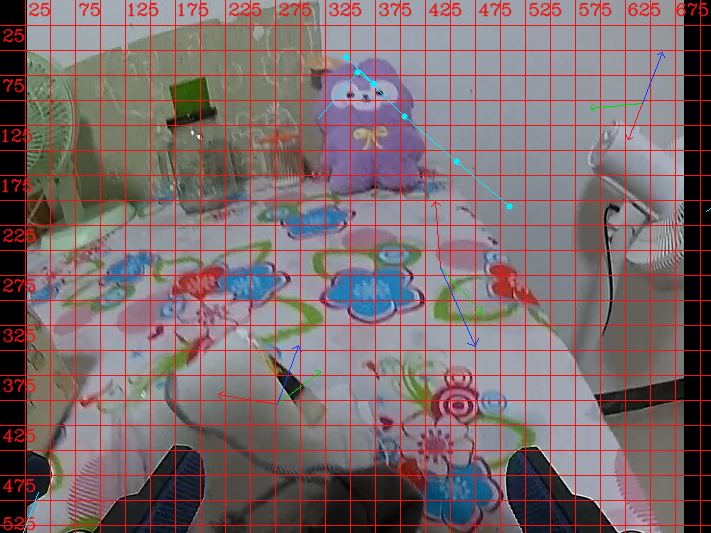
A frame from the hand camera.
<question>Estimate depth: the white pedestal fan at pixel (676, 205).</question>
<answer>52.6 cm</answer>
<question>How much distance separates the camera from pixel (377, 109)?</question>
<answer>56.4 cm</answer>
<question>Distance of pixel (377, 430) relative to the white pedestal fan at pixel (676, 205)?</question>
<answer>59.7 cm</answer>
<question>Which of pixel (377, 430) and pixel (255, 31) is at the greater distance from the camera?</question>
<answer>Pixel (255, 31)</answer>
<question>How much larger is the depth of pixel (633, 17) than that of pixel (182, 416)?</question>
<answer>40.7 cm</answer>
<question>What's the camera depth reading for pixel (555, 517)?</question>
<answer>7.5 cm</answer>
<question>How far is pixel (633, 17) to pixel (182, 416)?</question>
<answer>88.4 cm</answer>
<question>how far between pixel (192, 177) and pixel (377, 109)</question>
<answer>26.4 cm</answer>
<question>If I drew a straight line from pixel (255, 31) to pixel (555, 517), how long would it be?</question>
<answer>71.1 cm</answer>
